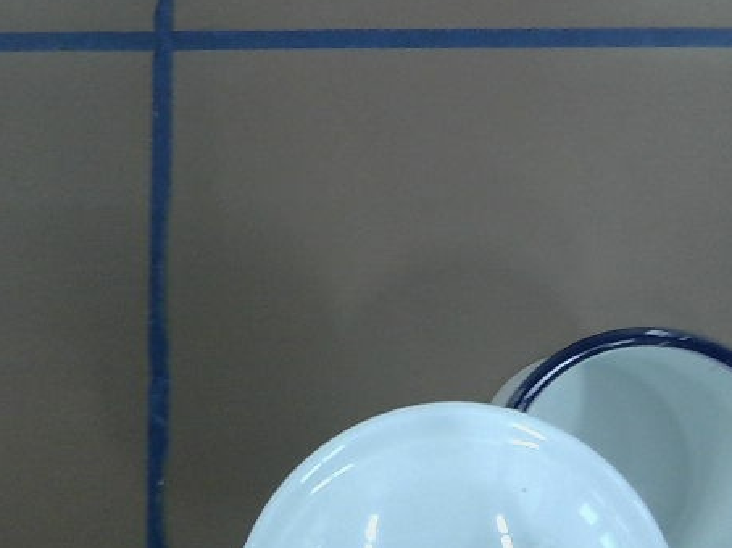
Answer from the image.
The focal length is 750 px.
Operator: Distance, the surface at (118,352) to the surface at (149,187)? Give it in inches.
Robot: 3.1 in
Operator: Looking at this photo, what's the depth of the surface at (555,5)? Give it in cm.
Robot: 36.2 cm
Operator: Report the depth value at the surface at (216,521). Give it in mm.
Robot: 339 mm
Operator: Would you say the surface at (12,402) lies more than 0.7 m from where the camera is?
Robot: No
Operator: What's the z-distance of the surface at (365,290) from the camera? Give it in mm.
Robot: 349 mm
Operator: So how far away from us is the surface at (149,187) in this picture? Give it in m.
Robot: 0.359 m
